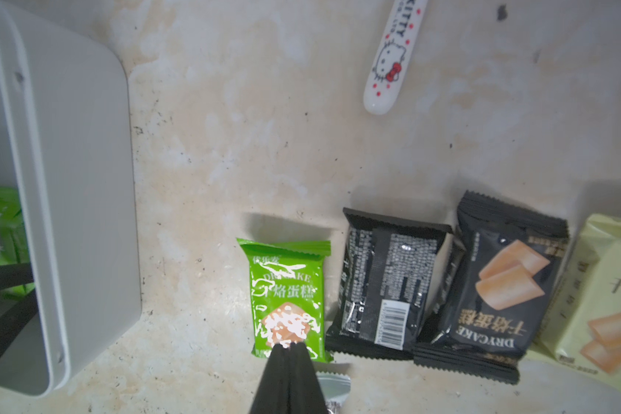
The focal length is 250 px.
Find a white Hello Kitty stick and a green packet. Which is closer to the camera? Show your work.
White Hello Kitty stick: pixel (394, 52), depth ~ 11.0 cm
Green packet: pixel (286, 265), depth ~ 13.8 cm
Comparison: 11.0 < 13.8
Closer to the camera: white Hello Kitty stick
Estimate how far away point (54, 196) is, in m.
0.117
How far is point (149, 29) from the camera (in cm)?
13.8
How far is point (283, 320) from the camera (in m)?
0.144
